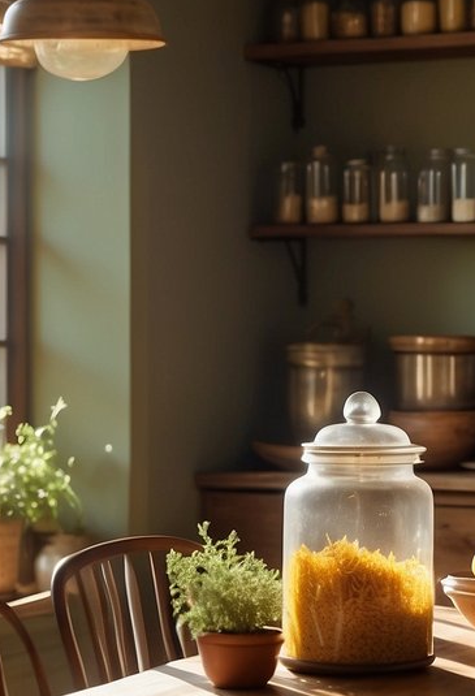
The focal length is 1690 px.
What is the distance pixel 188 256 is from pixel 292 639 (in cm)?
191

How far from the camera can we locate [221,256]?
15.0 feet

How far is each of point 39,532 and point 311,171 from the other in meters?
1.38

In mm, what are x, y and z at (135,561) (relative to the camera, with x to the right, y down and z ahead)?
(-246, 519, 4158)

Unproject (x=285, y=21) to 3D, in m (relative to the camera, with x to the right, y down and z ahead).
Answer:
(0.14, -0.92, 4.76)

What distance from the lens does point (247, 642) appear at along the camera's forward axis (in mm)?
2458

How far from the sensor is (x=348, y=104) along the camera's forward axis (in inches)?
198

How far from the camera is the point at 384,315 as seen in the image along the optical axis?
16.3ft

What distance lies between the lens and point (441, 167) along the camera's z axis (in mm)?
4642

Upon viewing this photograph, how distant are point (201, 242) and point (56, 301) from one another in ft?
1.66

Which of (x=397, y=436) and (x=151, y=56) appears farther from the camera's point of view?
(x=151, y=56)

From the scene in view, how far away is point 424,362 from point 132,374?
897 millimetres

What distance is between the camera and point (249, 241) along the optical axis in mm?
4775

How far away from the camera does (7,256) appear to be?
161 inches

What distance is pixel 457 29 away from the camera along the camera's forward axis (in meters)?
4.59

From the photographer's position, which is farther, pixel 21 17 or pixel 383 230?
pixel 383 230

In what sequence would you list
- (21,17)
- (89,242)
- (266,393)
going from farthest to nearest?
(266,393) > (89,242) > (21,17)

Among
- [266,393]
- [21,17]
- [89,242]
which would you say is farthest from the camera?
[266,393]

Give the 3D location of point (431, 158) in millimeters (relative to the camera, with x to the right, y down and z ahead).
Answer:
(535, -524, 4642)

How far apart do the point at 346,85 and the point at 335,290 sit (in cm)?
61

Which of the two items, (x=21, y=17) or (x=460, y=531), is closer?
(x=21, y=17)

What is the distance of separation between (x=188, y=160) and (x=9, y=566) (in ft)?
3.92

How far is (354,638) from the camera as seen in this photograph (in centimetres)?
256
